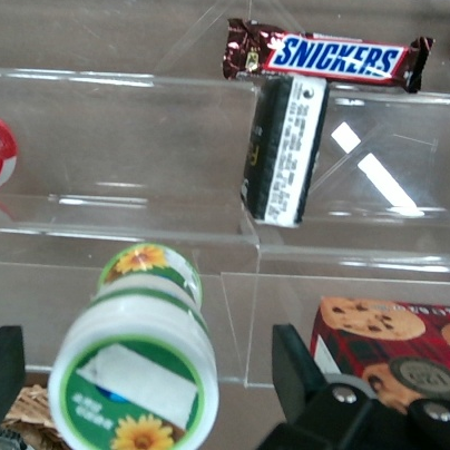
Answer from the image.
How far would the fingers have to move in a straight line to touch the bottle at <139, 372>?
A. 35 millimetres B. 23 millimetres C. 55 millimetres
B

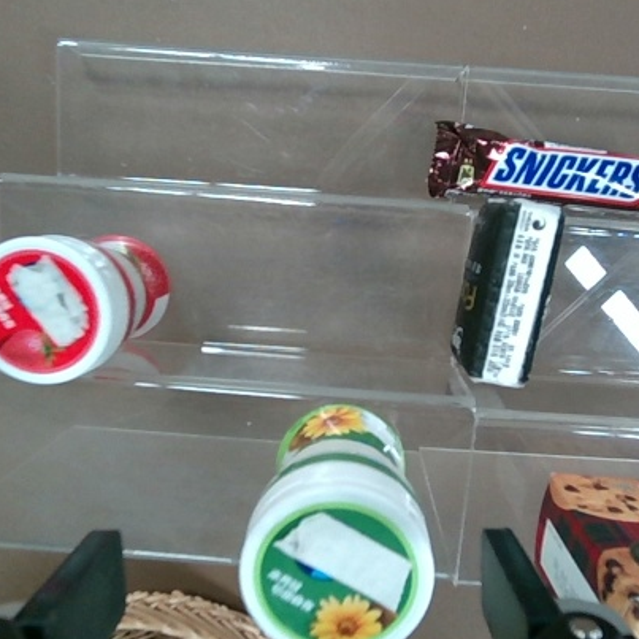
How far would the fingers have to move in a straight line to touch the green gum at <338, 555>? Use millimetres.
18 millimetres.

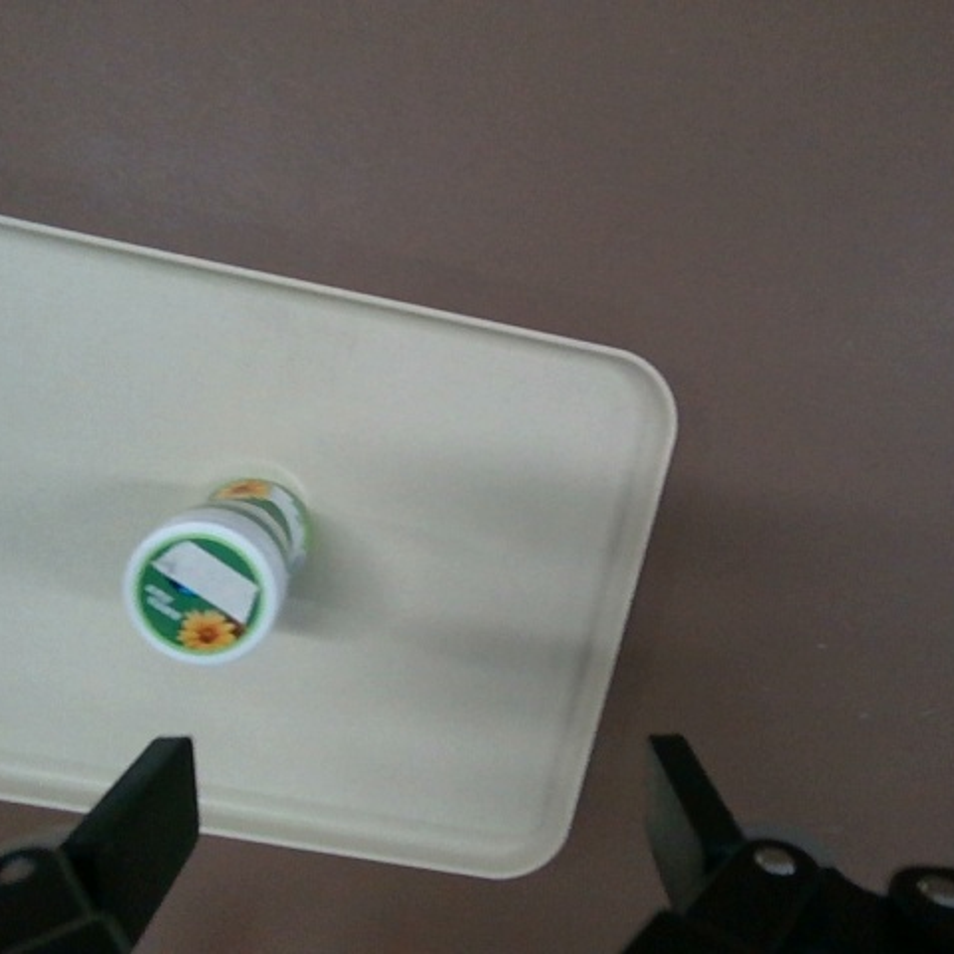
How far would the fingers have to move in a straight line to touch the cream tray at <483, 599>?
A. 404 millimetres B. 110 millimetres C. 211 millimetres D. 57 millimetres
C

